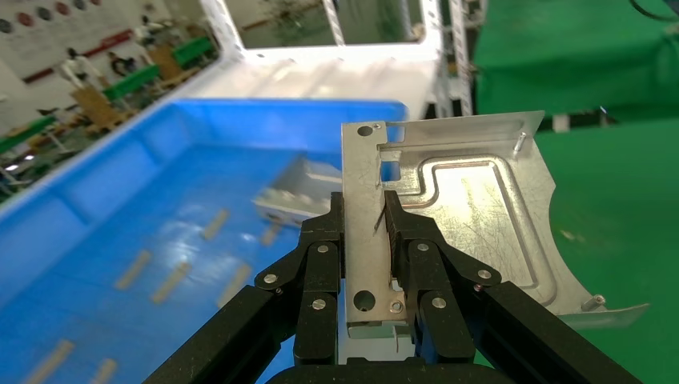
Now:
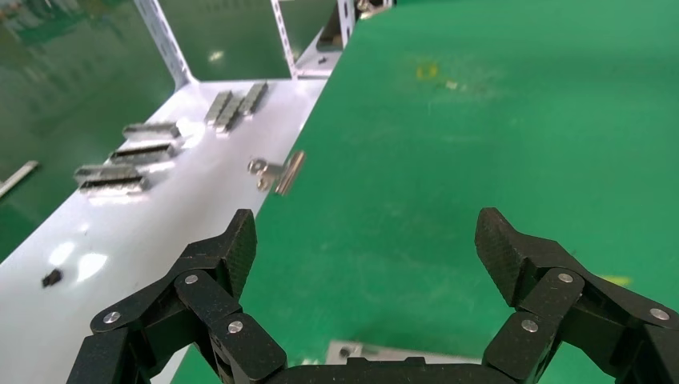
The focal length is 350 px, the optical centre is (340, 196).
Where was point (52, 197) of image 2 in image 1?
hidden
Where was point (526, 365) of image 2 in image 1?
on the gripper
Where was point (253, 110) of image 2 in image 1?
hidden
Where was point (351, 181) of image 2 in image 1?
hidden
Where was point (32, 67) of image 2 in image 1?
hidden
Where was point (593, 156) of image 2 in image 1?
out of view
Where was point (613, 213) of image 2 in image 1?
out of view
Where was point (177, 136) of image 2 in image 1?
hidden
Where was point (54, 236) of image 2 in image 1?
hidden
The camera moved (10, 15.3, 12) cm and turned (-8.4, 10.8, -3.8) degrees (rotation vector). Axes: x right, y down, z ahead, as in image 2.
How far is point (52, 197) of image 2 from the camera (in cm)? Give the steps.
Match in image 1: hidden, so can't triangulate
Depth ≈ 191.5 cm
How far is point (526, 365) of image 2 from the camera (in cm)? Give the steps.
Match in image 1: it moves with the camera, so can't triangulate
Depth ≈ 7.4 cm
